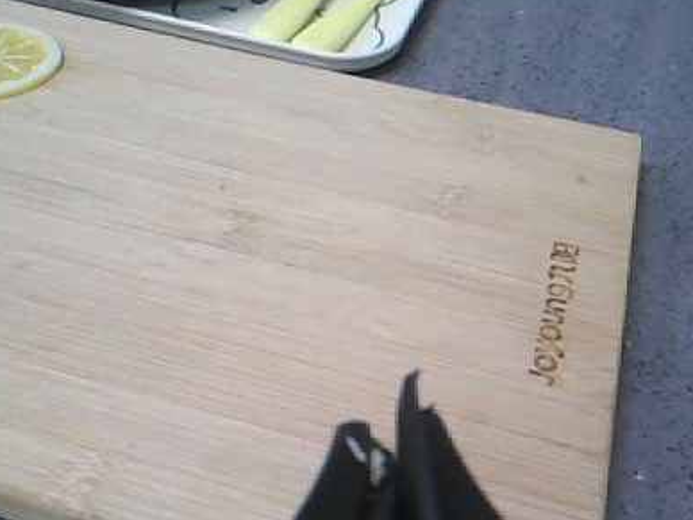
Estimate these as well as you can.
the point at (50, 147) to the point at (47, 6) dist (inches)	5
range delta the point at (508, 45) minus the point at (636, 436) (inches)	7
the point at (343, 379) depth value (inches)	11
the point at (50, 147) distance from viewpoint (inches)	14
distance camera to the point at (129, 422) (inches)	10
